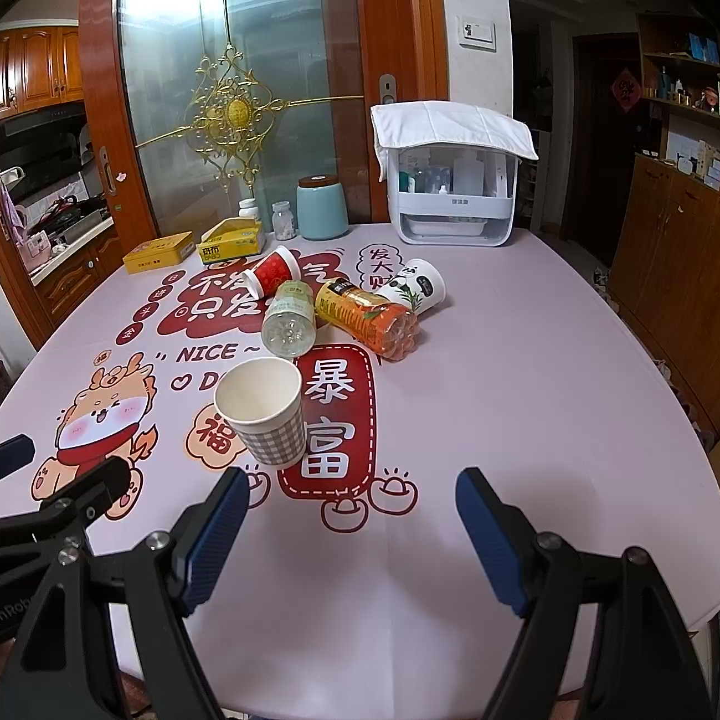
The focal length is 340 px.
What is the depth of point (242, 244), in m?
0.647
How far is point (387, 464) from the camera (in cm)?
30.2
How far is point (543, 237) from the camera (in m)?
2.600
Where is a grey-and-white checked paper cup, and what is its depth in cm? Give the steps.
Position in the image: (257, 396)
Edges: (255, 358), (262, 463)
Size in pixels = √((262 − 255)² + (463 − 358)²) = 105 px
Physical size ≈ 9.3 cm
Distance = focal length × physical size / size in pixels = 340 × 9.3 / 105 = 30.1 cm
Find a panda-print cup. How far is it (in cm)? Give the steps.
Position in the image: (417, 286)
Edges: (398, 272), (430, 307)
Size in pixels = √((430 − 398)² + (307 − 272)²) = 47 px
Physical size ≈ 6.3 cm
Distance = focal length × physical size / size in pixels = 340 × 6.3 / 47 = 45.6 cm
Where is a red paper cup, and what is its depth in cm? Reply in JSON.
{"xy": [275, 268], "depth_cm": 50.0}
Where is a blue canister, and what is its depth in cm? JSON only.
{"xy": [322, 211], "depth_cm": 65.0}
